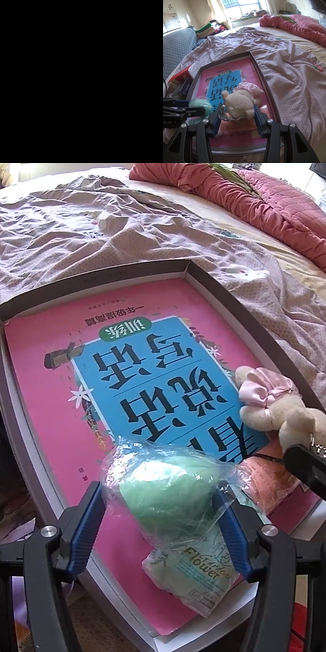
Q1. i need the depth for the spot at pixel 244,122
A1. 12 cm

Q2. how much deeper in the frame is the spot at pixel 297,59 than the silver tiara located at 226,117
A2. 14 cm

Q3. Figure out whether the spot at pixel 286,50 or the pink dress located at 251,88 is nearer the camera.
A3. the pink dress located at 251,88

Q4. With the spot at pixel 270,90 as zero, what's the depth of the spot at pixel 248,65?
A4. 12 cm

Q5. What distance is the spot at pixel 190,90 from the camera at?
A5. 21 cm

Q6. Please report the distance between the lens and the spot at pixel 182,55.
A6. 87 cm

